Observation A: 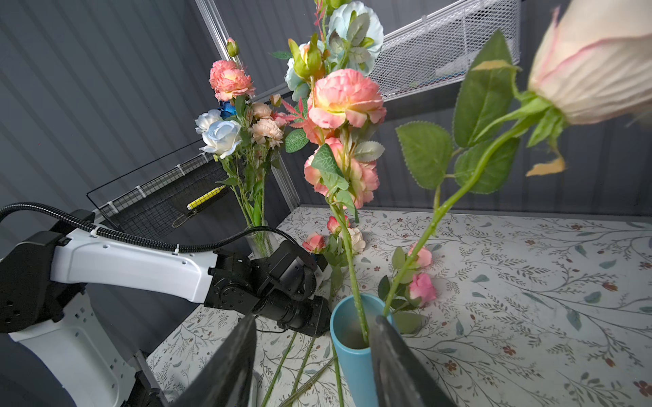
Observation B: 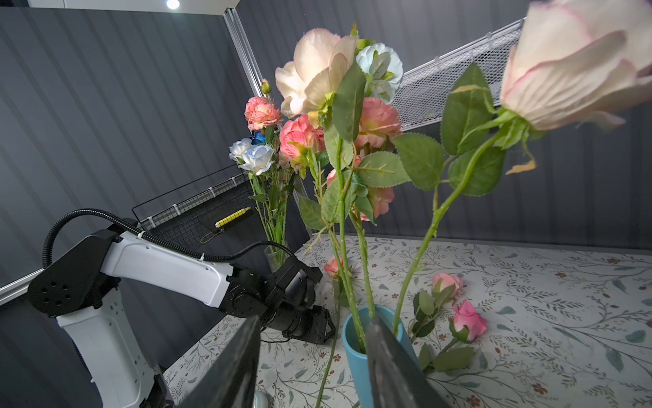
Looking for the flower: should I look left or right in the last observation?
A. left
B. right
B
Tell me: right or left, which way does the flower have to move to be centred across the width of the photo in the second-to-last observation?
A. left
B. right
B
